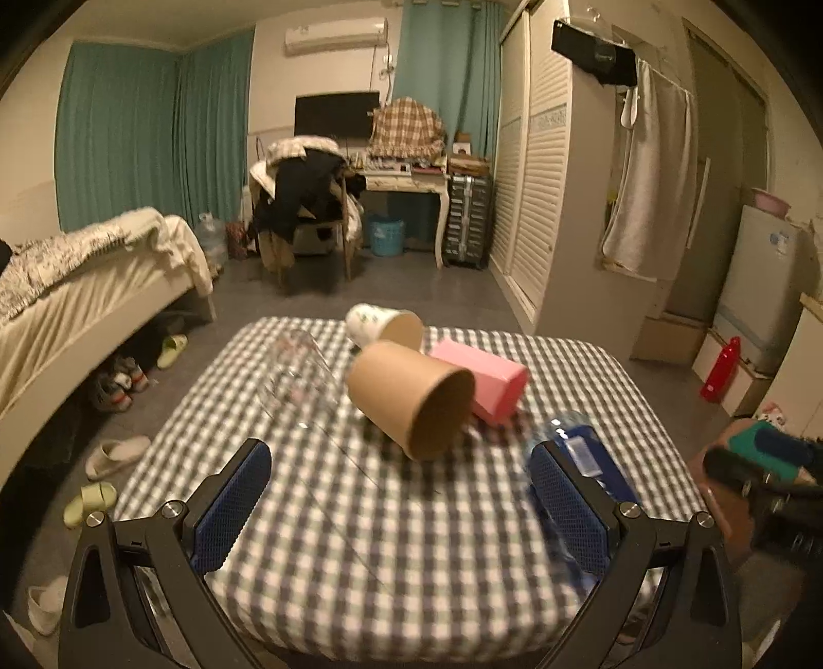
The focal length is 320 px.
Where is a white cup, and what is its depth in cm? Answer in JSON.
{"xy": [370, 323], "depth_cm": 36.2}
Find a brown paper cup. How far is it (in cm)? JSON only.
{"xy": [415, 395], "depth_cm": 23.0}
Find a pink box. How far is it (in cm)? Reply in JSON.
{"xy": [501, 380], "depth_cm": 27.7}
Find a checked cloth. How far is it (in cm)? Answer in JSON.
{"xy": [364, 551], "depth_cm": 19.2}
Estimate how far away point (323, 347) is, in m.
0.414
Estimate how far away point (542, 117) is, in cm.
123.8
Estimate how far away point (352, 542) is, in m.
0.198
